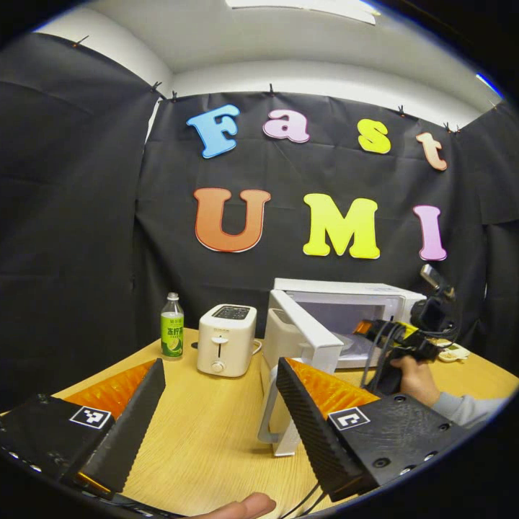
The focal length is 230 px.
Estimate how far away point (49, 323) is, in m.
0.58
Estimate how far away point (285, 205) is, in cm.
88.3
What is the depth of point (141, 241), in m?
0.93
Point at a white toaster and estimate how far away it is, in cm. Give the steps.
Location: (227, 323)
Endpoints: (199, 338), (254, 342)
Span in the image = sqrt((254 - 199)^2 + (342 - 338)^2) = 55 px
Real span ≈ 12.2 cm
Depth = focal length * real span / span in the image = 230 * 12.2 / 55 = 51.0 cm
